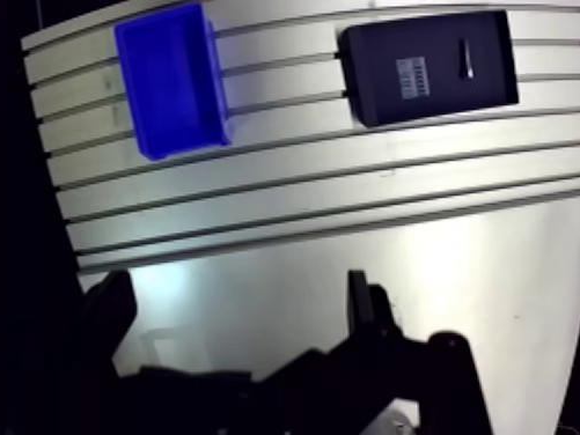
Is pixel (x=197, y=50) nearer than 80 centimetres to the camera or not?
Yes

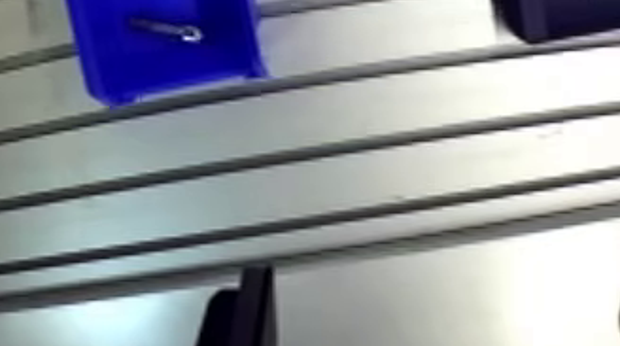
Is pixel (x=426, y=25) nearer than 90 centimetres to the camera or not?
Yes

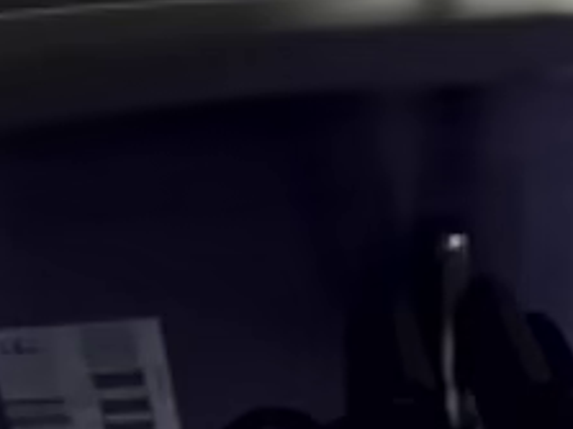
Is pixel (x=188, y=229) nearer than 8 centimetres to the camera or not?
No

